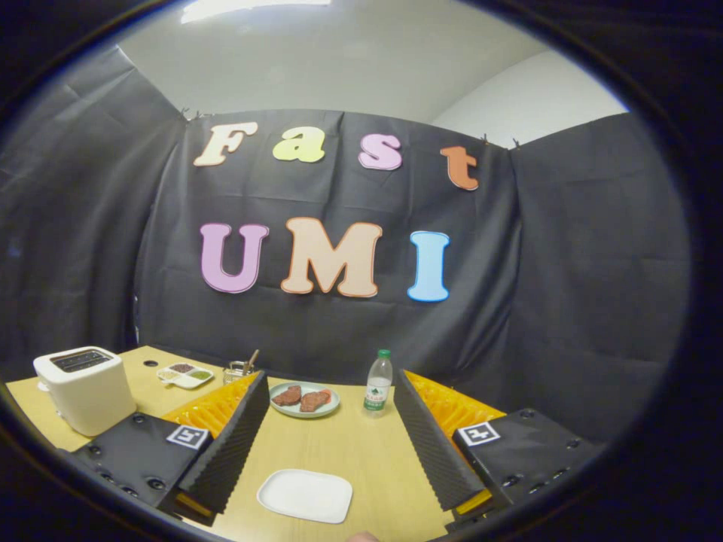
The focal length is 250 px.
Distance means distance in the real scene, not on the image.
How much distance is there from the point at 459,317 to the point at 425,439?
0.876 m

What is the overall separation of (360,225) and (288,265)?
1.022 ft

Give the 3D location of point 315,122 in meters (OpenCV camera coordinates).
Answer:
(-0.197, -0.818, 0.959)

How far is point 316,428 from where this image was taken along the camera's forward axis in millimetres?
476

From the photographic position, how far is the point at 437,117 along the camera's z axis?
2081 mm

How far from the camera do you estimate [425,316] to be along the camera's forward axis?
2.936 ft

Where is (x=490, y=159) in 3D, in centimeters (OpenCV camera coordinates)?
(68.9, -66.5, 103.8)

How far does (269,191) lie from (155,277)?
647 millimetres

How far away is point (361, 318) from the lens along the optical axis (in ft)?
2.855

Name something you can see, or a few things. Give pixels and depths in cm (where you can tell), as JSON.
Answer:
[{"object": "white toaster", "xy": [84, 389]}, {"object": "round pale plate", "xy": [303, 399], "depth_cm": 59.5}, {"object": "clear water bottle", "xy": [378, 383]}, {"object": "glass jar", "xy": [237, 369]}, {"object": "pale wood-grain counter", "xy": [330, 444], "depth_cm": 41.6}, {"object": "small divided white tray", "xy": [185, 374], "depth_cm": 55.7}]

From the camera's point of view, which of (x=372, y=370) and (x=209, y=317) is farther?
(x=209, y=317)

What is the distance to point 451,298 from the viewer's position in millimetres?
910

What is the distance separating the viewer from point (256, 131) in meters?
0.914

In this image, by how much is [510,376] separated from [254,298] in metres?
1.111

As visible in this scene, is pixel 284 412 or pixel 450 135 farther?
pixel 450 135

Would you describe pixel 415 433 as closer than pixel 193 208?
Yes

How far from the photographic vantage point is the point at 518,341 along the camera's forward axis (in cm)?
85.4

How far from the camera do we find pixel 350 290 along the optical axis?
34.51 inches
